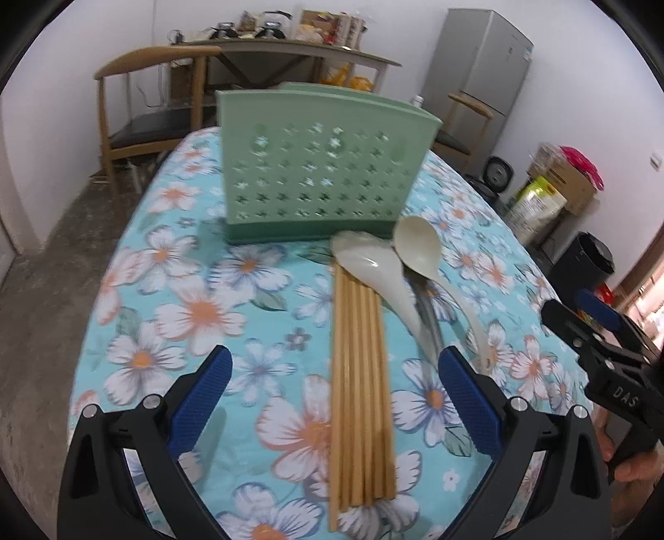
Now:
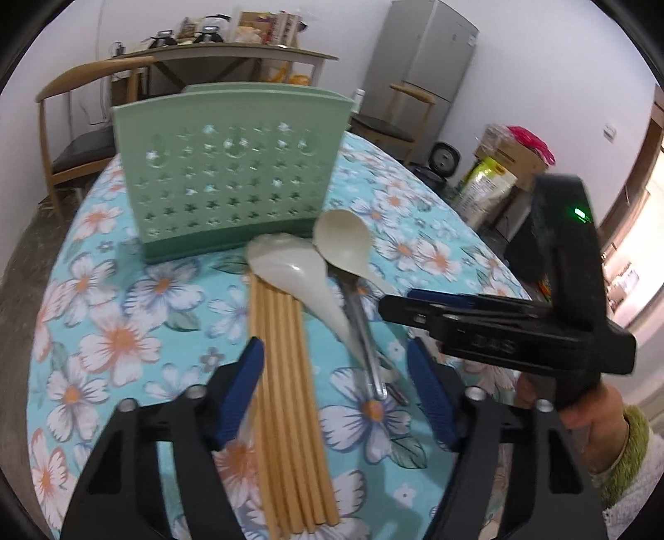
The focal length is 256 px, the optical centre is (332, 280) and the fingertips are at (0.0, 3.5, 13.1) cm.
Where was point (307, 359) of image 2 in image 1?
[384, 347]
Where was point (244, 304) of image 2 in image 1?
[330, 292]
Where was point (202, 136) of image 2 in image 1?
[306, 132]
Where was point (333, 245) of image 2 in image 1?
[409, 248]
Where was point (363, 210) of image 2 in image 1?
[432, 219]
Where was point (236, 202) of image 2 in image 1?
[327, 198]
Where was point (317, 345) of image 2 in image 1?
[392, 336]
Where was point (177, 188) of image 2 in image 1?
[273, 177]
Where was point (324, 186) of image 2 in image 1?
[405, 194]
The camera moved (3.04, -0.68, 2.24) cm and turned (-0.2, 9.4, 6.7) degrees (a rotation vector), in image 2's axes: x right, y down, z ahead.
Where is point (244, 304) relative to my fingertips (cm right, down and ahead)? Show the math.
In image 1: (330, 292)
Lens distortion: too large to triangulate
Depth ~ 18.2 cm
Right of the camera ~ -6.5 cm
Down from the camera ~ 1.8 cm
From the fingertips = (right, down, depth) - fingertips = (-6.5, 1.8, 18.2) - (0.0, 3.5, 13.1) = (-6.5, -1.7, 5.1) cm
Between the fingers? no
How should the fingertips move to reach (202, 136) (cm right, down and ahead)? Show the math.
In image 1: (306, 132)
Lens distortion: too large to triangulate
Depth ~ 14.1 cm
Right of the camera ~ -9.1 cm
Down from the camera ~ -10.1 cm
From the fingertips = (right, down, depth) - fingertips = (-9.1, -10.1, 14.1) - (0.0, 3.5, 13.1) = (-9.1, -13.6, 1.0) cm
Between the fingers? no
